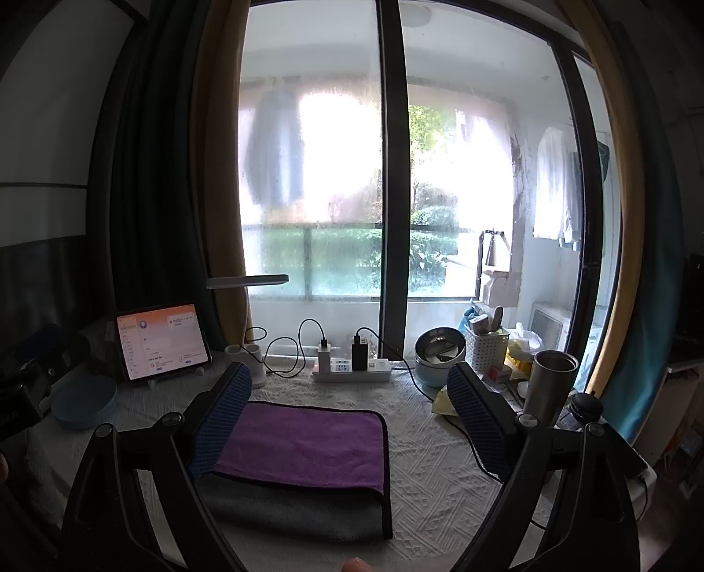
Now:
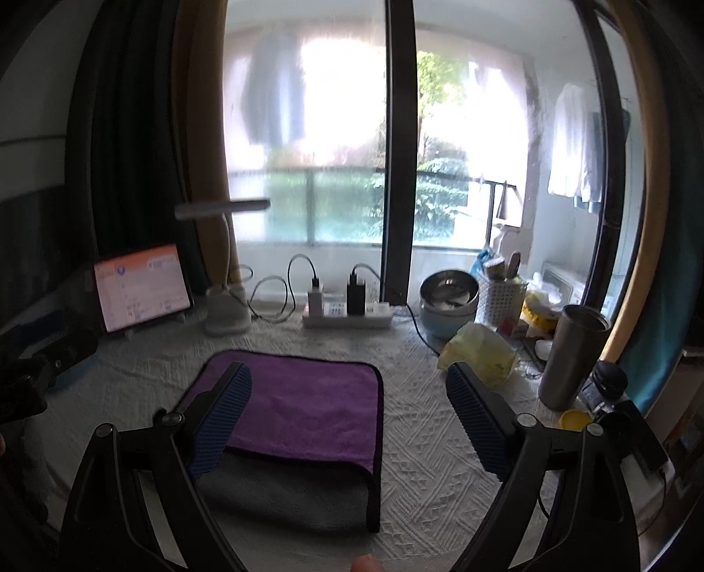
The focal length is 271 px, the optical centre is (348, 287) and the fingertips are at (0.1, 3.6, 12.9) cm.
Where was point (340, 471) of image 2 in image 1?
[357, 495]
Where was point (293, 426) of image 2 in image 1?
[315, 464]
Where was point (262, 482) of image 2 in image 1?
[292, 506]
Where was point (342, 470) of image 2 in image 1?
[358, 494]
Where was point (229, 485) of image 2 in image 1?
[264, 510]
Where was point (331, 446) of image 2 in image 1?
[348, 477]
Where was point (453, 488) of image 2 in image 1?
[449, 504]
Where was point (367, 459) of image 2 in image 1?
[378, 485]
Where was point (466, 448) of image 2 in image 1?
[458, 473]
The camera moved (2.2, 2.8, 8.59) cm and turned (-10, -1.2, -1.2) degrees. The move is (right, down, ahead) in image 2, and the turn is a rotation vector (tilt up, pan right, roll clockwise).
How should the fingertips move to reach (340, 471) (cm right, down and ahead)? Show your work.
Match in image 1: (357, 495)
Lens distortion: too large to triangulate
Estimated depth ≈ 25.2 cm
Right of the camera ≈ -0.9 cm
Down from the camera ≈ 20.6 cm
From the fingertips = (right, down, depth) - fingertips = (-0.9, 20.6, 25.2) - (0.1, 3.6, 12.9) = (-1.0, 17.0, 12.3) cm
Between the fingers? no
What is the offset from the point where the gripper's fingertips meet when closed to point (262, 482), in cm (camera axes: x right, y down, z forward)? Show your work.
Match in image 1: (292, 506)
Lens distortion: too large to triangulate
Estimated depth ≈ 22.9 cm
Right of the camera ≈ -9.4 cm
Down from the camera ≈ 21.4 cm
From the fingertips = (right, down, depth) - fingertips = (-9.4, 21.4, 22.9) - (0.1, 3.6, 12.9) = (-9.5, 17.8, 10.0) cm
Between the fingers? no
